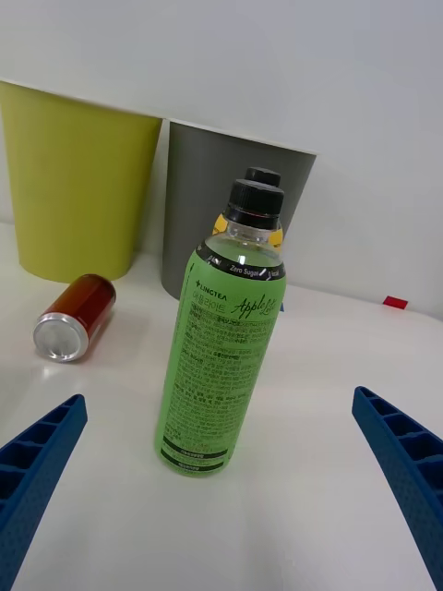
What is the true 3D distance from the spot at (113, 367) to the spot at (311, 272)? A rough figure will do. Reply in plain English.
About 42 cm.
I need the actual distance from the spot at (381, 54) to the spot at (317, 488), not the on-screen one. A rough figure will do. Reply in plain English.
They're about 56 cm apart.
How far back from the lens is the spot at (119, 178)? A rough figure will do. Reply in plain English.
44 cm from the camera.
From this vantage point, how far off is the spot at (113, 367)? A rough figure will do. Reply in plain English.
36 cm from the camera.
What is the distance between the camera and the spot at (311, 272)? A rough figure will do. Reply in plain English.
It's 66 cm away.
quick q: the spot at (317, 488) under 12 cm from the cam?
Nope
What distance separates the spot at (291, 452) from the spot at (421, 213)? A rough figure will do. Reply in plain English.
Best guess: 49 cm.
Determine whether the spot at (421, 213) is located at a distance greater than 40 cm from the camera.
Yep
